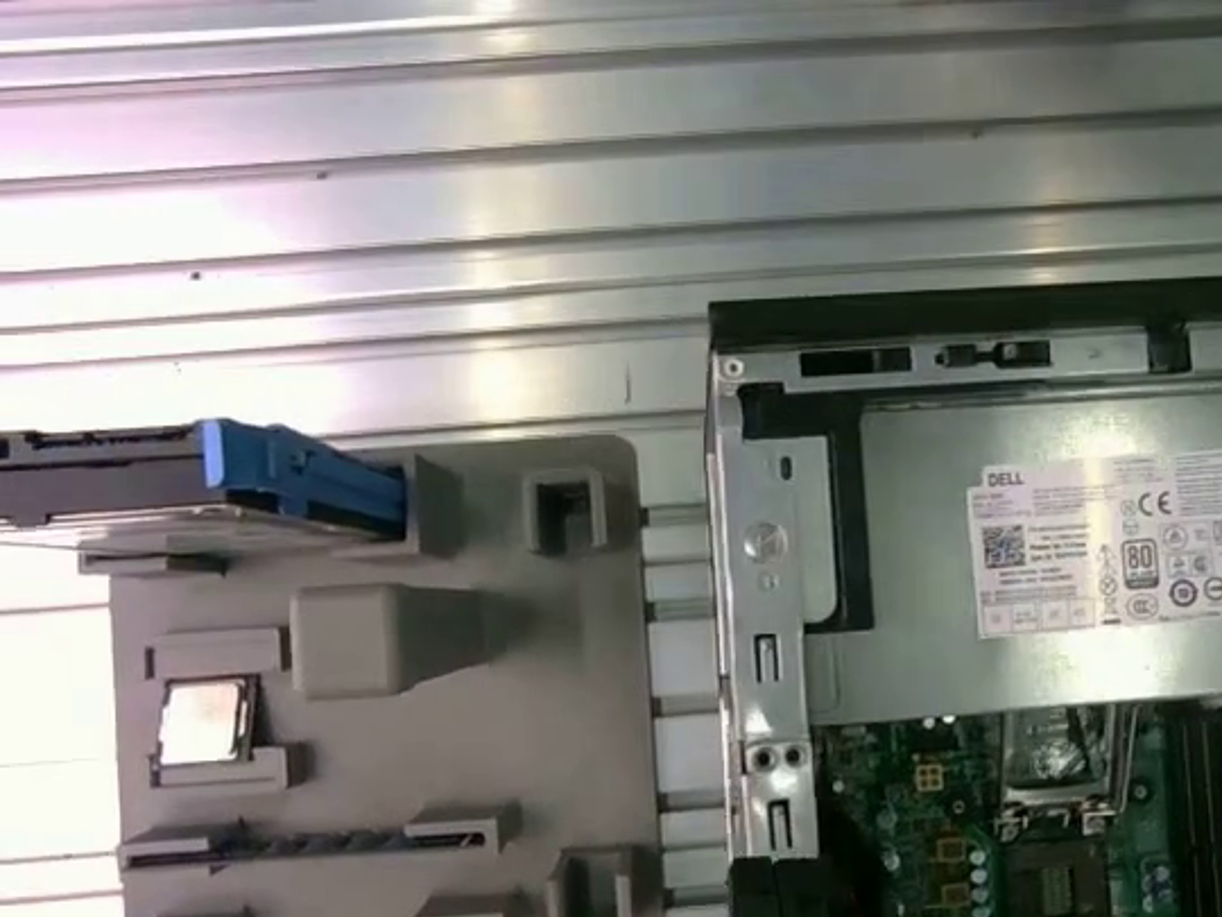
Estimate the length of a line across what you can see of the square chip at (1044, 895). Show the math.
Actual size ≈ 4.0 cm
Edge pixels: (1008, 898), (1108, 890)
Size in pixels = √((1108 − 1008)² + (898 − 890)²) = 100 px
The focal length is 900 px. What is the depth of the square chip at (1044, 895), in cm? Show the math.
Distance from the camera = focal length × actual size ÷ size in pixels = 900 × 4.0 ÷ 100 = 36.0 cm
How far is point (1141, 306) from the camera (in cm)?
21.3
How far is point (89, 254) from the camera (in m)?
0.38
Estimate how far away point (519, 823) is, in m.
0.37
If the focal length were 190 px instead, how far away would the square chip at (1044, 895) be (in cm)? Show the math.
Distance from the camera = focal length × actual size ÷ size in pixels = 190 × 4.0 ÷ 100 = 7.6 cm
